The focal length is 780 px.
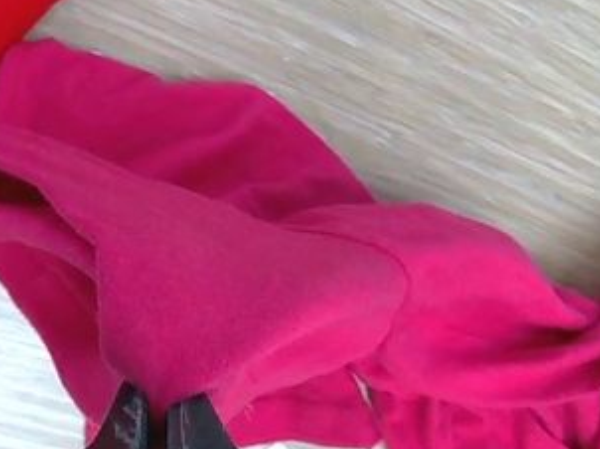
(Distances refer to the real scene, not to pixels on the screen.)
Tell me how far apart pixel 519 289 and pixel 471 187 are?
7.2 cm

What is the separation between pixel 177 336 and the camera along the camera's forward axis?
149 millimetres

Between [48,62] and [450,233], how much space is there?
0.607 feet

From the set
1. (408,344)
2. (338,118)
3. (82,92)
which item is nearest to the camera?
(82,92)

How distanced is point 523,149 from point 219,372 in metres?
0.32

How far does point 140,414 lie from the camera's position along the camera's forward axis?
118 mm

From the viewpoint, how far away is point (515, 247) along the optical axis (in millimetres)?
371

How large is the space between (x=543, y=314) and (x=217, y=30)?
20.3 centimetres

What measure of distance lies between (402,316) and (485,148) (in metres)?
0.12

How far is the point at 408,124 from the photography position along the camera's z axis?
1.325ft

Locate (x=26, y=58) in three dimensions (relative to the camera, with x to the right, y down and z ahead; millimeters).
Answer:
(-111, -68, 312)

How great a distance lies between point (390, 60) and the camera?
39.6 centimetres

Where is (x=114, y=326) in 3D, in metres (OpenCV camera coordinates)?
(-0.036, 0.020, 0.146)

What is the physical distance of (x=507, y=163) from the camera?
1.410ft

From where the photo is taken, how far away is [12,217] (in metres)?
0.19

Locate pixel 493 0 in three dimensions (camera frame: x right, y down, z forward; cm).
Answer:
(9.4, -10.9, 41.5)

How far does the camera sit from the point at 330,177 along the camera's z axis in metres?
0.36

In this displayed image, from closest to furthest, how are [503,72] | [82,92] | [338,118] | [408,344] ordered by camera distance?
[82,92], [408,344], [338,118], [503,72]

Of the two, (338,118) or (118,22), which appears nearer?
(118,22)

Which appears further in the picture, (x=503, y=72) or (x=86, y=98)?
(x=503, y=72)

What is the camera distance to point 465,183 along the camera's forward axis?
421 millimetres
